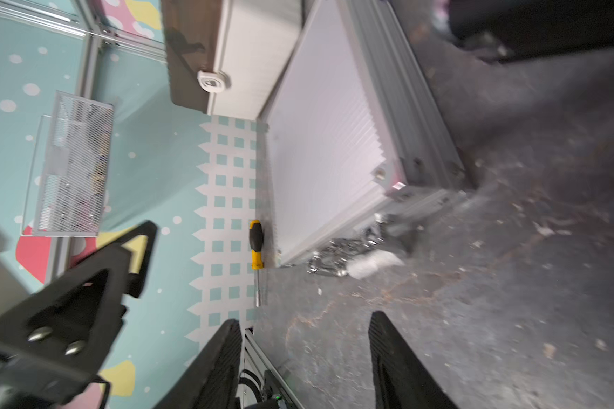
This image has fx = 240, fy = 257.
- Is 300 millimeters more than the distance from the fingertips to the smaller silver case at x=326, y=145? (yes/no)
- yes
